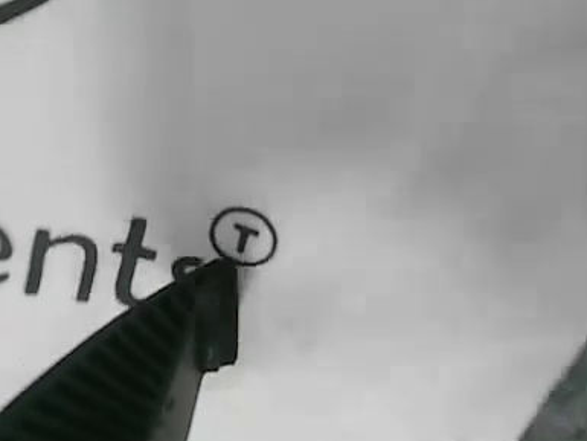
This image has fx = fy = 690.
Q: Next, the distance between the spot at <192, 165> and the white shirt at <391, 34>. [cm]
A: ~4.6 cm
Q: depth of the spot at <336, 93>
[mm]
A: ~129 mm
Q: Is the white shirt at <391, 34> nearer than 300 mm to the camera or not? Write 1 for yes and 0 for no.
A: 1
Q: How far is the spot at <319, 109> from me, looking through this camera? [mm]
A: ~130 mm
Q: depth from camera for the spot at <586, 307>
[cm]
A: ~15.0 cm
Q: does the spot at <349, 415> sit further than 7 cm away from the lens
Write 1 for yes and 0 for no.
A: 1
